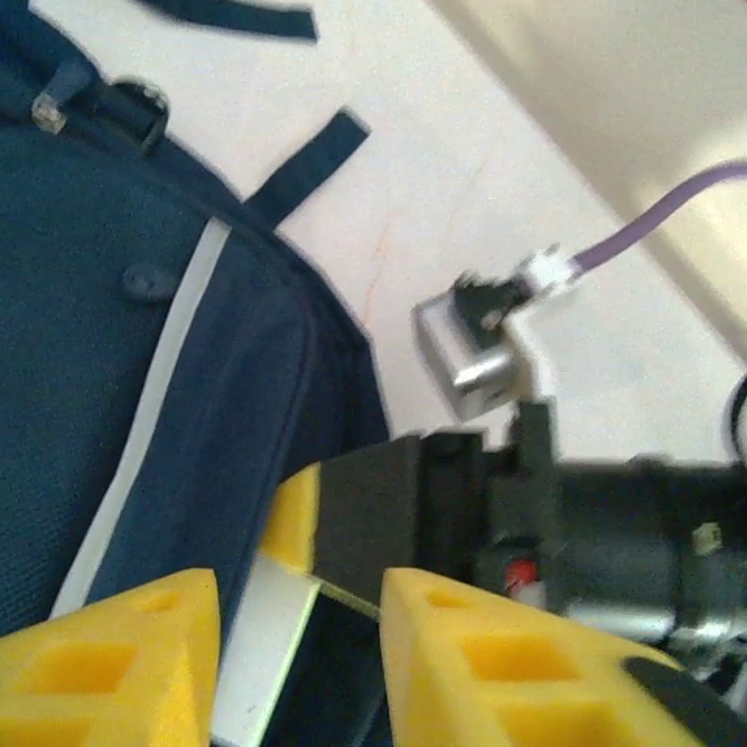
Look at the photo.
With respect to the fingers, the dark strap @ 332,147 is located on the right.
Relative to my fingers, the large navy-blue fabric backpack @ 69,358 is on my left.
On the wrist cam picture, the dark strap @ 332,147 is away from where the fingers aim, vertically, by 27 millimeters up.
In the gripper's forward direction, the gap from the tips to the large navy-blue fabric backpack measures 115 millimeters.
Only counting the approach direction, the dark strap @ 332,147 is forward of the fingertip plane by 328 millimeters.
